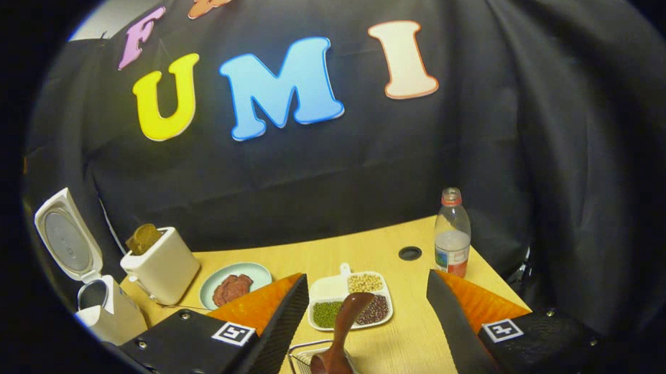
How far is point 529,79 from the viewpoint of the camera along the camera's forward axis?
39.1cm

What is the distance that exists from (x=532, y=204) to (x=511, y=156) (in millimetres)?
194

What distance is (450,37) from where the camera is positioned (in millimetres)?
513

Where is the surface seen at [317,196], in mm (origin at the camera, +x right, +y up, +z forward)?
(-46, -32, 699)

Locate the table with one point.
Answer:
[400, 354]

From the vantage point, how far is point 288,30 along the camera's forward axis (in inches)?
21.99

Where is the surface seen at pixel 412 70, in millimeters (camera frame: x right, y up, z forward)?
(222, 391, 572)

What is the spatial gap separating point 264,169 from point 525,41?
36.54 inches

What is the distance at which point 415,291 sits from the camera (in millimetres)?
384

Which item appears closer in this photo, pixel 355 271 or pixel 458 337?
pixel 458 337

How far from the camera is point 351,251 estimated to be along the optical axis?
575mm

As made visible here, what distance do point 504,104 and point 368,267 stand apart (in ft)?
2.11

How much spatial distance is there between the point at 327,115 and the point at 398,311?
577 mm

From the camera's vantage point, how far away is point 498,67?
0.47 meters

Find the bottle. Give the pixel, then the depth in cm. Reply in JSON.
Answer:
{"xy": [452, 242], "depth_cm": 31.2}

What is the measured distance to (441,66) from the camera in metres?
0.55

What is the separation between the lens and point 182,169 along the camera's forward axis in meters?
0.69

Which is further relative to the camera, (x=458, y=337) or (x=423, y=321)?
(x=423, y=321)
